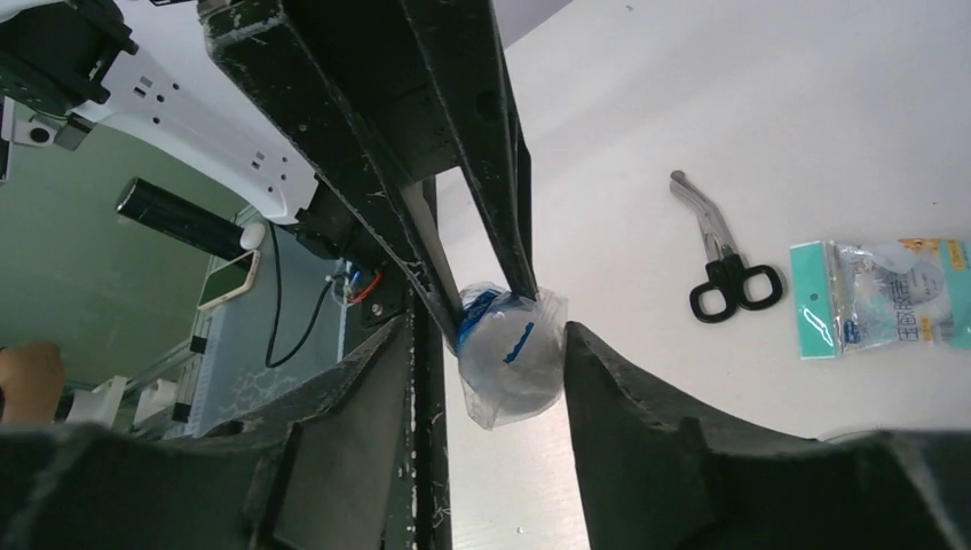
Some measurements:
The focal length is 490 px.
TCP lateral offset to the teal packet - 236 mm right
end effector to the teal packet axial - 91 mm
